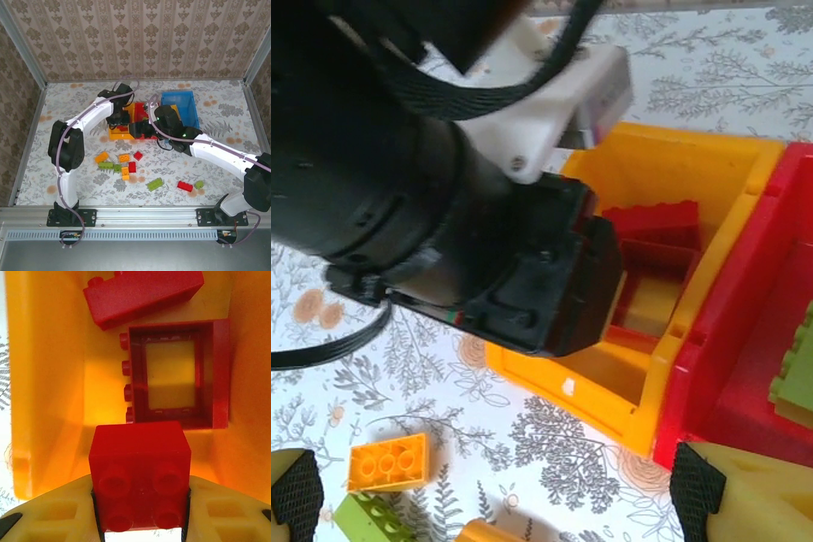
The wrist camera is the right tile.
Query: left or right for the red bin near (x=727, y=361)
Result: right
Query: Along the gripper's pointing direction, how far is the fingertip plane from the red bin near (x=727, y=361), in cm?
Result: approx. 14.7 centimeters
